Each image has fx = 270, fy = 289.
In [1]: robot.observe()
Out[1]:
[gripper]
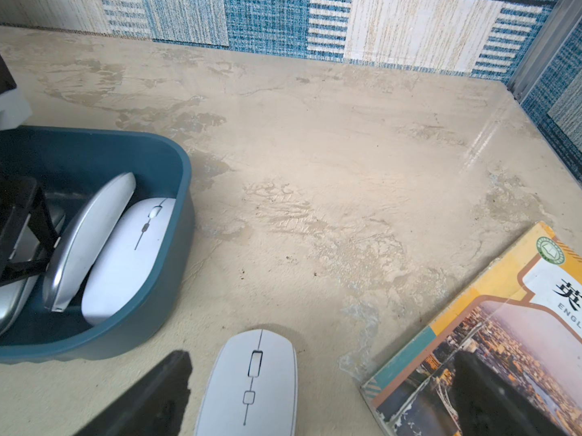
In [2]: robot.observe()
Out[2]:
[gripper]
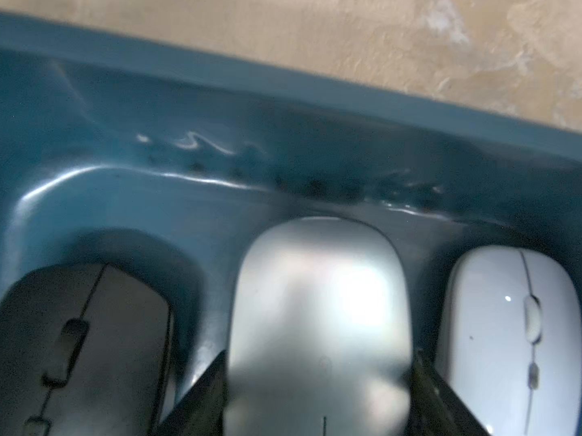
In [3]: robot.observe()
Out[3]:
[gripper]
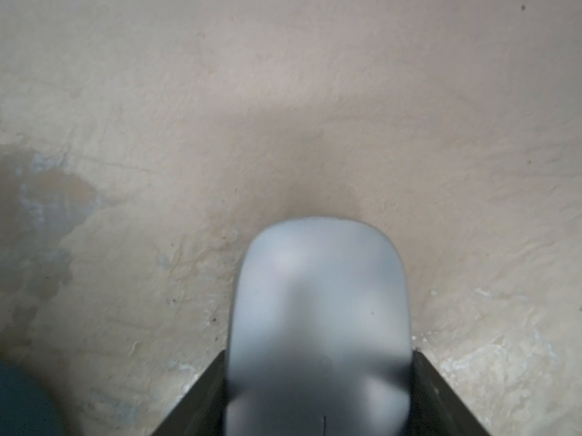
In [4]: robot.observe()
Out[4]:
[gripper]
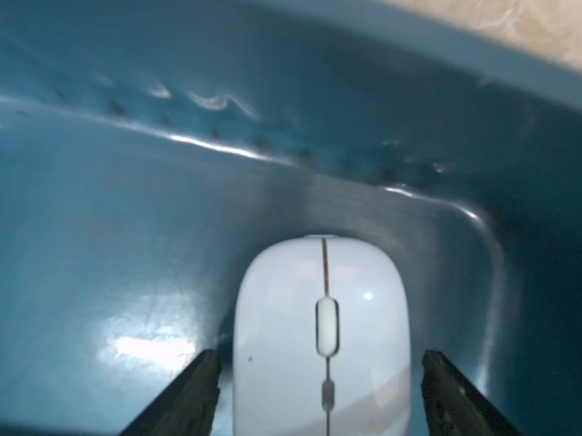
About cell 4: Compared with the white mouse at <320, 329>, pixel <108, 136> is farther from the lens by 22 millimeters.
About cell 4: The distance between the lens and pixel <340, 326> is 76 millimeters.
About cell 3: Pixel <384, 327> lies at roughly 84 millimeters from the camera.
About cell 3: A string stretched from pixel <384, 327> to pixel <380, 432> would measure 29 millimeters.
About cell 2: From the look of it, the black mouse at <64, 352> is 91 millimeters from the camera.
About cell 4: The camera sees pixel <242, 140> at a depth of 96 millimeters.
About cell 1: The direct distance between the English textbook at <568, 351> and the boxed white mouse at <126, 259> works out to 355 millimeters.
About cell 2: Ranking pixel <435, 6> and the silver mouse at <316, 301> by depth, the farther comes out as pixel <435, 6>.
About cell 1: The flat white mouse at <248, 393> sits 173 millimeters from the camera.
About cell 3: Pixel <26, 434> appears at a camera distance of 100 millimeters.
